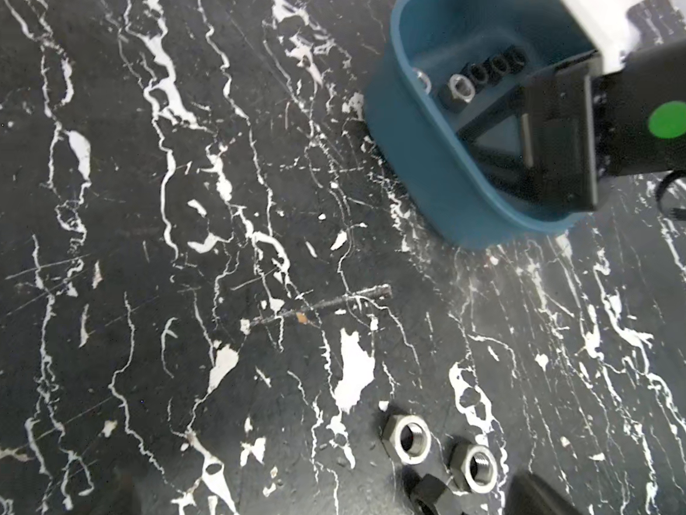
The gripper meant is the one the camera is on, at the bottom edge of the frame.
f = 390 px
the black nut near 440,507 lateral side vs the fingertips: right
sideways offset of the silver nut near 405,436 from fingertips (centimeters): right: 4.5
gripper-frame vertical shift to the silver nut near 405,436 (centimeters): down: 8.9
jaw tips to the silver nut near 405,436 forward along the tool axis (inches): 3.8
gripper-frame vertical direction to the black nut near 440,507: down
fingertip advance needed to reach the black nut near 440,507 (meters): 0.063
